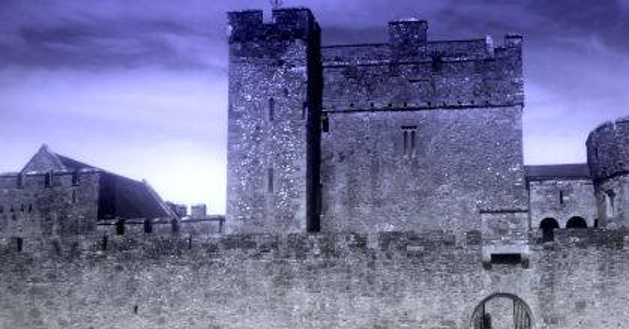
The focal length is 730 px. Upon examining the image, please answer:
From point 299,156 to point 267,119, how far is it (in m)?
1.91

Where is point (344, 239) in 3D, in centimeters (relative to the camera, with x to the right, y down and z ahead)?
(78, 194, 1885)

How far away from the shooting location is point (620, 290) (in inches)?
674

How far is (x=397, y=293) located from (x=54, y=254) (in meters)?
9.59

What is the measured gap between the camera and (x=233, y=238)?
1967 centimetres

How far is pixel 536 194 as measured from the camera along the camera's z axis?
101 ft

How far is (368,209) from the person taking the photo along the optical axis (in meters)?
29.4

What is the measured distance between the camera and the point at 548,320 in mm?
17277

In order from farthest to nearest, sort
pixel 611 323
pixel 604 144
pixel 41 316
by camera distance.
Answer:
pixel 604 144 → pixel 41 316 → pixel 611 323

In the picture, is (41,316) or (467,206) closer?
(41,316)

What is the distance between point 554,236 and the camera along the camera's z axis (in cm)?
1755

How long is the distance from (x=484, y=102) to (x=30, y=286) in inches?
692

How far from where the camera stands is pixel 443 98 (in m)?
29.3

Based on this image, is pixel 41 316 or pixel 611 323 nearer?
pixel 611 323

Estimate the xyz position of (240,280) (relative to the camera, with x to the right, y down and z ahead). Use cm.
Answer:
(-190, 303, 1934)

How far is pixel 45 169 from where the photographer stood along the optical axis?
133ft

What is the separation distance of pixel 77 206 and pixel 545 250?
25.2 metres

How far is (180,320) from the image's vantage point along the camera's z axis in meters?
19.5

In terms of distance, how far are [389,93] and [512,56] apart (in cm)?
523

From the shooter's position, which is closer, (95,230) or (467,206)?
(467,206)

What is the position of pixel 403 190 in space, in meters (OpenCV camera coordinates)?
(3.59, 1.03, 29.29)

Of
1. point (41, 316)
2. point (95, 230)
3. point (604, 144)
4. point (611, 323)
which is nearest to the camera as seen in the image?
point (611, 323)

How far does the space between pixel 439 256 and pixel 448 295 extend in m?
0.99
